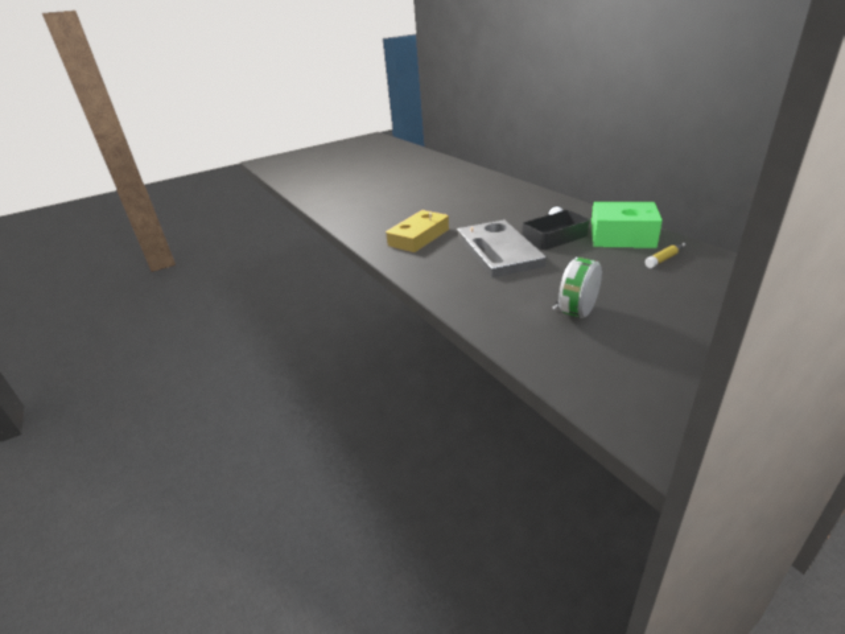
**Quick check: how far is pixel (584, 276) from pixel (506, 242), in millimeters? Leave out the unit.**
266

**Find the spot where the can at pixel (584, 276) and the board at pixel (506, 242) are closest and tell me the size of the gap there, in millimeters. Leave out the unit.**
115

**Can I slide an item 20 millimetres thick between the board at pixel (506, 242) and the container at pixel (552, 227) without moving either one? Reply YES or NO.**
NO

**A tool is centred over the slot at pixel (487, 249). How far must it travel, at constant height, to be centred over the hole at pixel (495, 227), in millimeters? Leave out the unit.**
101

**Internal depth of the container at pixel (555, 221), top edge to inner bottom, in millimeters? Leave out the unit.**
32

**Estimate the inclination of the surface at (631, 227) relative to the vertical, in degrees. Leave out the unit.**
1

